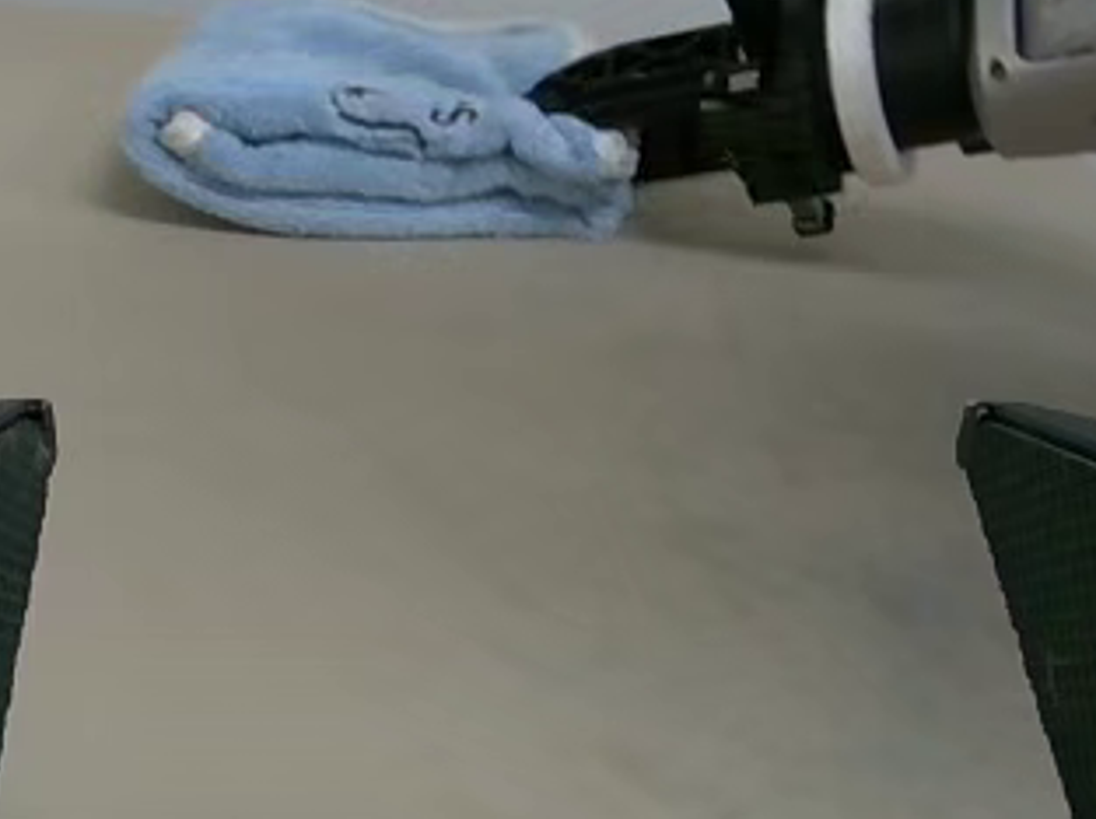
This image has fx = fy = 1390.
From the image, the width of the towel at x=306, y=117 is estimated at 134 mm.
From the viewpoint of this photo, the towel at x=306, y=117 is 408 mm away.
